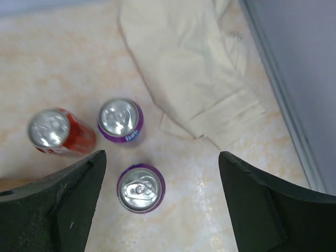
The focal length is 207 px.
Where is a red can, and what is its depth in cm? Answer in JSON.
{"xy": [56, 132], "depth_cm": 26.5}
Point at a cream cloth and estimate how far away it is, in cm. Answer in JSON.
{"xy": [195, 67], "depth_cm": 37.3}
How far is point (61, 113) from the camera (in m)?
0.27
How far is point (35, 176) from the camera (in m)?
0.36
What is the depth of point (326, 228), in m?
0.05
